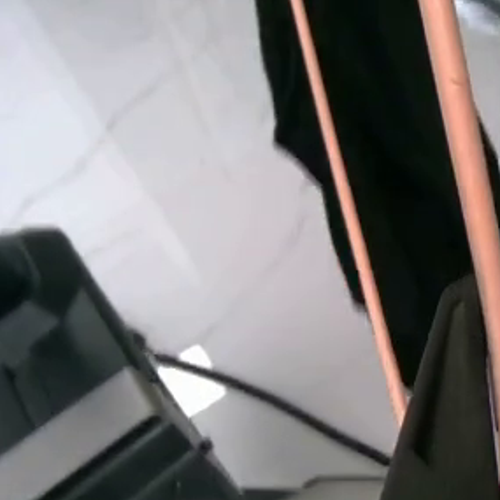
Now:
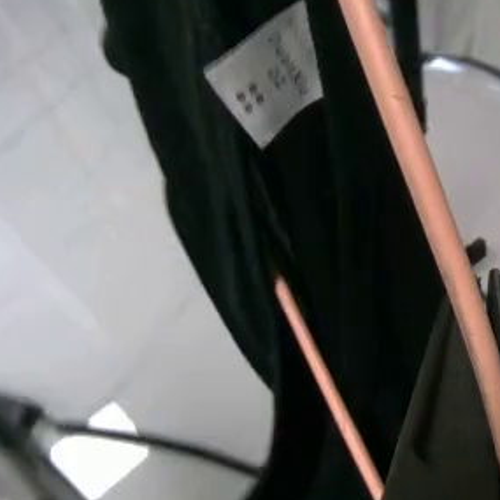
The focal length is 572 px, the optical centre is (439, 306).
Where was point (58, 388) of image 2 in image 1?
[159, 324]
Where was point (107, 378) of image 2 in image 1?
[201, 321]
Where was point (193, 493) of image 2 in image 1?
[263, 437]
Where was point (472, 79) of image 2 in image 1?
out of view
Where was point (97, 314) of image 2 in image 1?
[200, 262]
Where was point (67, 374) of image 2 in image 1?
[168, 312]
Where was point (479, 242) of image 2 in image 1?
out of view
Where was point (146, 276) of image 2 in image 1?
[246, 232]
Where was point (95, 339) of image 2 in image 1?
[195, 284]
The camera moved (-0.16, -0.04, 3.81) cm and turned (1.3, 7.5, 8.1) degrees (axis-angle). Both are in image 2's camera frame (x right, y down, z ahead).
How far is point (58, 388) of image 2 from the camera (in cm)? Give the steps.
Match in image 1: (159, 324)
Lens distortion: too large to triangulate
Depth by eye: about 122.5 cm
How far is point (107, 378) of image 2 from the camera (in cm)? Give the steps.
Match in image 1: (201, 321)
Lens distortion: small
With the camera's turn undone = (201, 321) rotated by (-1.3, -7.5, -8.1) degrees = (113, 377)
Disparity in x = 113 - 107 = 6 px, too small to triangulate
Depth by eye: about 123.5 cm
